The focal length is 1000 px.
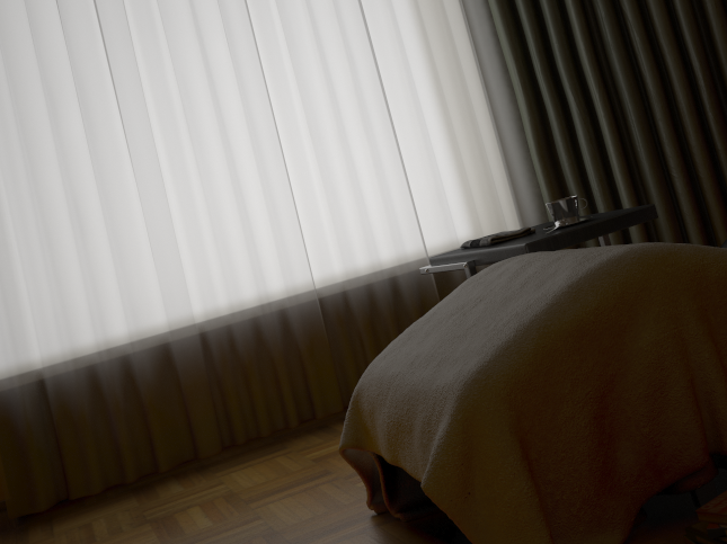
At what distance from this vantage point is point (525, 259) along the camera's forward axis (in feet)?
7.79

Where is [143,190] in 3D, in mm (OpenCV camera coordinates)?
(-766, -282, 3473)

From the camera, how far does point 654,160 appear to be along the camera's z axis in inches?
145

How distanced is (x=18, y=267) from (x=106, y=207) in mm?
347

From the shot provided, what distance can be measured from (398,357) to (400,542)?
394 millimetres

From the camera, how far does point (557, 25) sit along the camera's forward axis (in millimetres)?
3743

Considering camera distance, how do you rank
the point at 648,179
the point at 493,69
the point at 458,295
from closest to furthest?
the point at 458,295, the point at 648,179, the point at 493,69

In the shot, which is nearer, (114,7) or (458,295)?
(458,295)

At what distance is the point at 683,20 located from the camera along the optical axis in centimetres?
358

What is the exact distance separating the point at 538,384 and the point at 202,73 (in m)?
2.12

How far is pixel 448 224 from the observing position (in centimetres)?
384

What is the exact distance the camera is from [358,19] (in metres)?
3.76

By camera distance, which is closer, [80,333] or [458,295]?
[458,295]

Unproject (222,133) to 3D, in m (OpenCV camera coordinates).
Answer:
(-0.51, -0.50, 3.56)

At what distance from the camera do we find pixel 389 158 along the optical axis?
12.4 feet

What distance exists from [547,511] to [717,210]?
2.10 meters

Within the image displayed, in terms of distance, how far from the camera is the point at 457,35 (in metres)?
3.92

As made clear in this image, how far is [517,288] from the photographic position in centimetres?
215

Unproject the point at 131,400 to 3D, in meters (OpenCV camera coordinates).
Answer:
(-0.79, 0.43, 3.49)

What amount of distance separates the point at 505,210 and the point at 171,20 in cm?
149

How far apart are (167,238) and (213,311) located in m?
0.30

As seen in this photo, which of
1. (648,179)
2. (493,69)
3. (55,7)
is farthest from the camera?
(493,69)

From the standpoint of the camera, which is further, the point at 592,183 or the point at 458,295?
the point at 592,183
